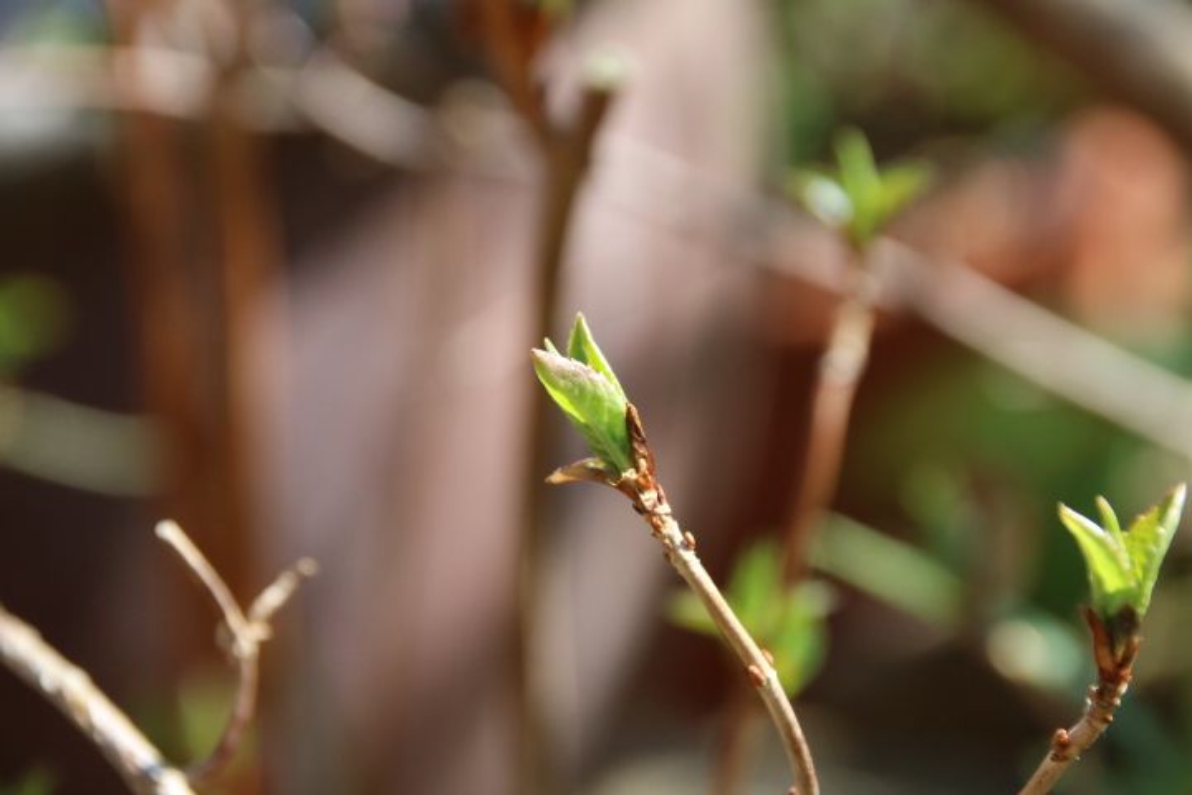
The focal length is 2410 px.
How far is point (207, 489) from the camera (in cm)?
51.8
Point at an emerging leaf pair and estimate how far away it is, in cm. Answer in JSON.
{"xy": [1124, 558], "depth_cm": 27.3}
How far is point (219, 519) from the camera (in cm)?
51.6
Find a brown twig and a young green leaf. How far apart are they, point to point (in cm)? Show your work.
Brown twig: pixel (552, 245), depth ≈ 38.3 cm
Young green leaf: pixel (858, 189), depth ≈ 38.3 cm
Offset across the image ≈ 4.9 cm
Depth offset = 38.3 − 38.3 = 0.0 cm
Total distance = √(offset across the image² + depth offset²) = √(4.9² + 0.0²) = 4.9 cm
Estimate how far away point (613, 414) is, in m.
0.280
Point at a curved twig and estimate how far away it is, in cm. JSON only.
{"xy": [235, 640], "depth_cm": 31.9}
